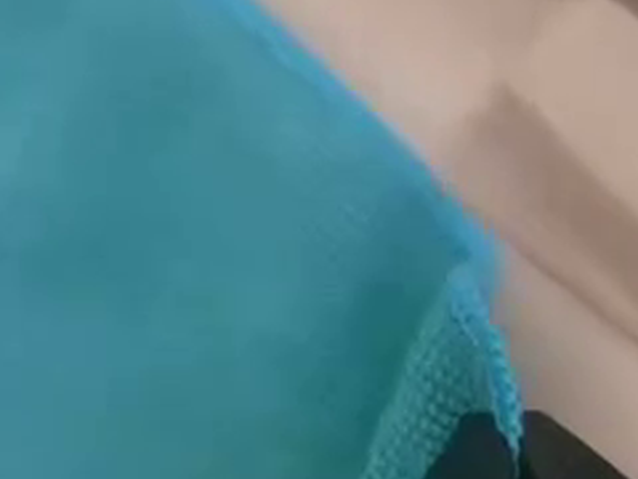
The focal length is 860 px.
> How far does the spot at pixel (402, 294) lie from the point of view of this shot? Give it in centimeters. No need to be exact. Number only.
14
> How far is the spot at pixel (17, 256) from me, looking through this camera? Give it in centimeters. No need to be exact. Number only.
14
> What's the camera's distance to the spot at pixel (445, 432)? Give it in centimeters. No need to be exact. Number only.
13
